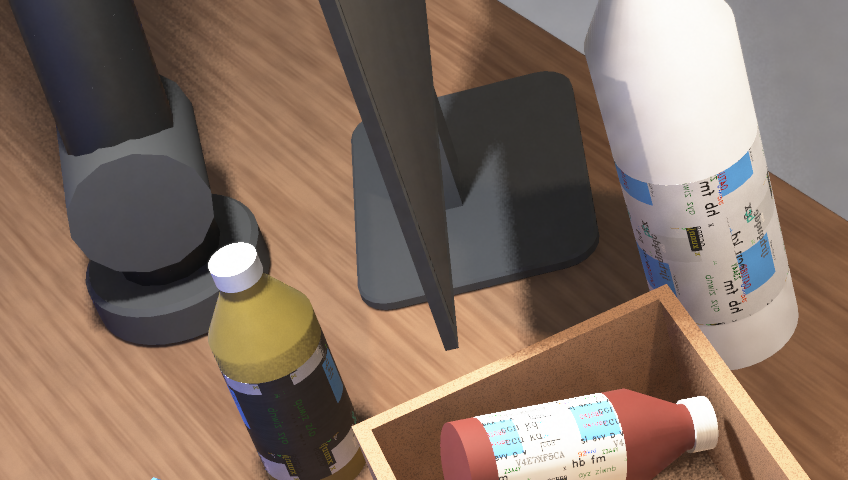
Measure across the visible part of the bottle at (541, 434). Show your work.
Physical size ~ 15.3 cm
Endpoints: (441, 434), (717, 434)
Size in pixels = 717 - 441 = 276 px
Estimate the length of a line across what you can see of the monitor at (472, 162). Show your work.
Physical size ~ 17.1 cm
Endpoints: (353, 179), (583, 148)
Size in pixels = sqrt((583 - 353)**2 + (179 - 148)**2) = 232 px
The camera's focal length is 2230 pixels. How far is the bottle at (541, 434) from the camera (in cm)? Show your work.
Distance from the camera = focal length * physical size / size in pixels = 2230 * 15.3 / 276 = 123.6 cm
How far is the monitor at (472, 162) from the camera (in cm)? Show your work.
Distance from the camera = focal length * physical size / size in pixels = 2230 * 17.1 / 232 = 164.4 cm
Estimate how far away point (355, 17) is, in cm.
118.7
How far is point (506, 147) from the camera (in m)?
1.612
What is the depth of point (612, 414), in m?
1.205
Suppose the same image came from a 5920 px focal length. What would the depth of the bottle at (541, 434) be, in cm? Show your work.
Distance from the camera = focal length * physical size / size in pixels = 5920 * 15.3 / 276 = 328.2 cm
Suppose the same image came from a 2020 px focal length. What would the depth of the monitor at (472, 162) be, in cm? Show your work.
Distance from the camera = focal length * physical size / size in pixels = 2020 * 17.1 / 232 = 148.9 cm
